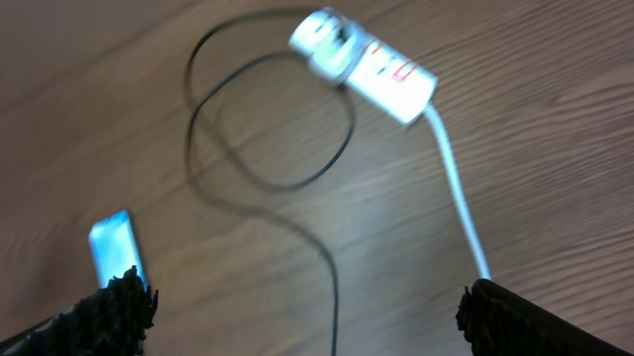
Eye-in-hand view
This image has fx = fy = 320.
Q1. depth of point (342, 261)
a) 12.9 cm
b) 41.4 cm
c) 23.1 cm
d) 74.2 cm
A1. b

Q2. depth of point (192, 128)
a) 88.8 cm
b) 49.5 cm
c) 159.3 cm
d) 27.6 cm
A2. b

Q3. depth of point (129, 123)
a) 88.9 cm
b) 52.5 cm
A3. b

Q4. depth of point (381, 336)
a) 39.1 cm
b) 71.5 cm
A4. a

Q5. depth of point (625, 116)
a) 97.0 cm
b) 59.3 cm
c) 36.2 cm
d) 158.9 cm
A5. c

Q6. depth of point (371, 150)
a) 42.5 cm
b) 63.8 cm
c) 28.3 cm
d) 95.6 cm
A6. a

